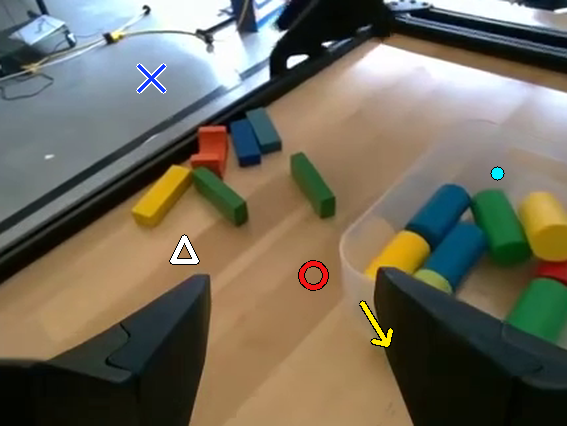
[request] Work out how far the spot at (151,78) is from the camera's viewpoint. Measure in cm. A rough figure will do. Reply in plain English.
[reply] Maybe 250 cm.
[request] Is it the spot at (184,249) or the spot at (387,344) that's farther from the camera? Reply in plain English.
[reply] The spot at (184,249) is further away.
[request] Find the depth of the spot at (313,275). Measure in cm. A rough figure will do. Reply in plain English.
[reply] Around 36 cm.
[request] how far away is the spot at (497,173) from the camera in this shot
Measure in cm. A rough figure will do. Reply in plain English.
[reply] It's 44 cm away.
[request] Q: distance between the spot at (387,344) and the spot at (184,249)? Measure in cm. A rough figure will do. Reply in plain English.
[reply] Roughly 31 cm.
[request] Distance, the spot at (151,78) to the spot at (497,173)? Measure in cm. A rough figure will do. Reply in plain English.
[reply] 241 cm or so.
